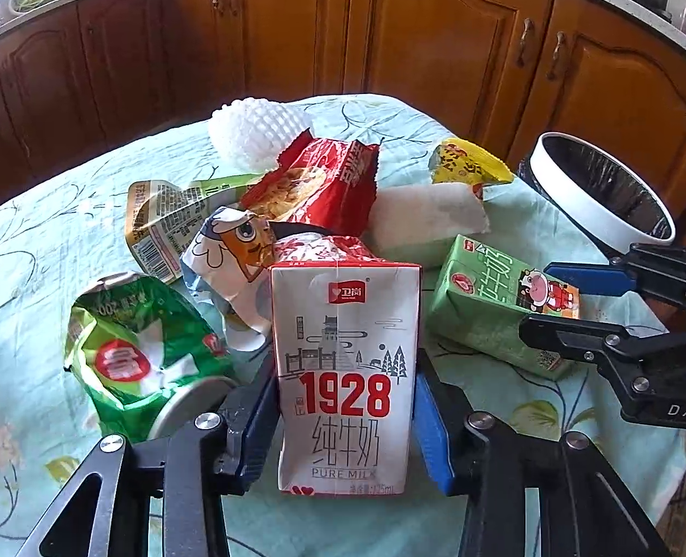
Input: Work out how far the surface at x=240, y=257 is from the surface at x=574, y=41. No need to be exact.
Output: 70 centimeters
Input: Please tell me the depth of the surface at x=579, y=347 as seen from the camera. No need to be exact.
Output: 12 centimeters
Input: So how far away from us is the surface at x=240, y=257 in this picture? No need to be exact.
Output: 14 centimeters
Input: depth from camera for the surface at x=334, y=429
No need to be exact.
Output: 10 centimeters
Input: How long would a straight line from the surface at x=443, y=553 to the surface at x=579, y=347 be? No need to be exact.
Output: 11 centimeters
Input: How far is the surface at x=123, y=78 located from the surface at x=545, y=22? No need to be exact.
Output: 137 centimeters
